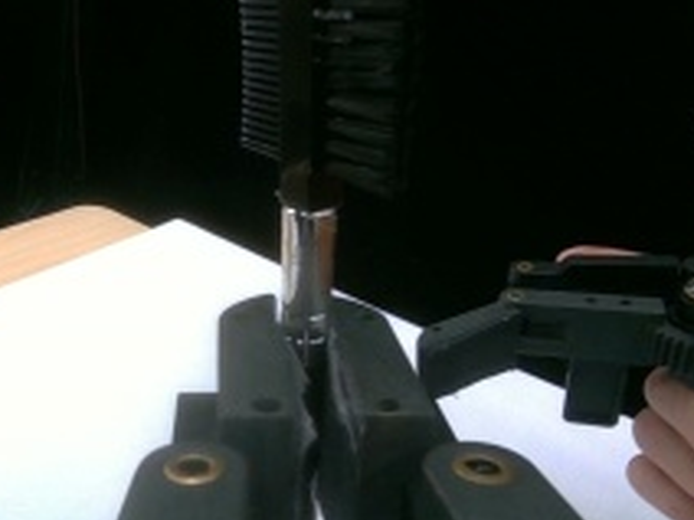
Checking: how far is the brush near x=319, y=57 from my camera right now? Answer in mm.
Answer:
82 mm
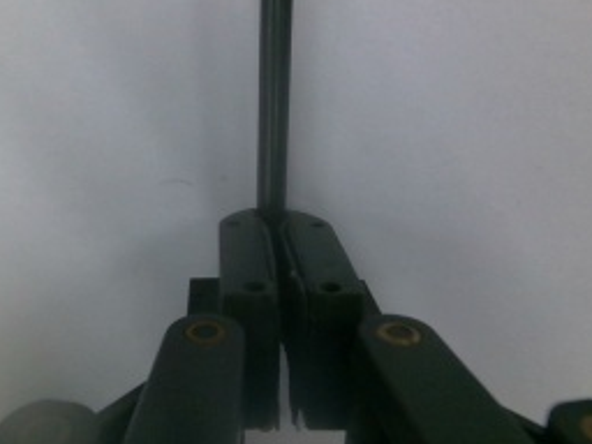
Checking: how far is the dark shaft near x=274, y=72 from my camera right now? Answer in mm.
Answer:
94 mm
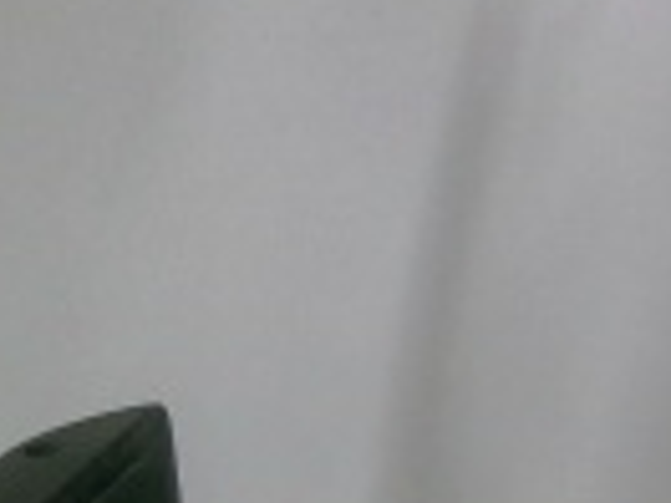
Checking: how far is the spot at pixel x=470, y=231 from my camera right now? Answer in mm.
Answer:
189 mm
